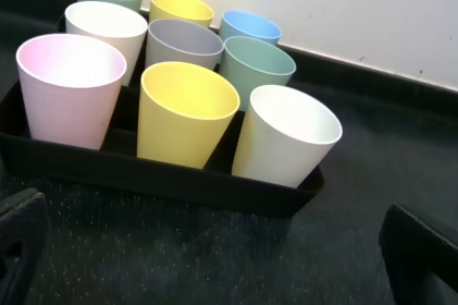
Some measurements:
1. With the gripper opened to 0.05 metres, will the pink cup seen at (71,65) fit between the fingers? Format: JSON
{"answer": false}
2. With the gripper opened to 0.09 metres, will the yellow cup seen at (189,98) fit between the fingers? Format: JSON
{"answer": true}
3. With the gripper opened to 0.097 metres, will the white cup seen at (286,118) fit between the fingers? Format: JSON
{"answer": true}
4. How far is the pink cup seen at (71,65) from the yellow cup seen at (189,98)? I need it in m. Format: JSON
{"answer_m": 0.109}
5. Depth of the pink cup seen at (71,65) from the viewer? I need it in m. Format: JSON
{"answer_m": 0.304}
